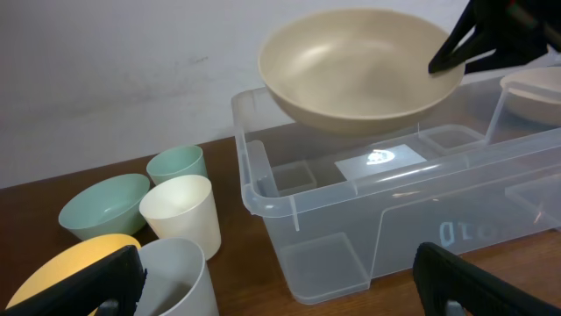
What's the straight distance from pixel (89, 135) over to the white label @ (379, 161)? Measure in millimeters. About 563 millimeters apart.
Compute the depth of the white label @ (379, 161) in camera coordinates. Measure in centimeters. Estimated at 44.1 centimeters.
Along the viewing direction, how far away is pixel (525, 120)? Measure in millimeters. About 384 millimeters.
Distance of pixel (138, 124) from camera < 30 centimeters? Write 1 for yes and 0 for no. 0
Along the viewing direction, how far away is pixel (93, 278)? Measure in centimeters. The depth is 7.1 centimeters.
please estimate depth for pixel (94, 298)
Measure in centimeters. I'd say 7.1 centimeters.
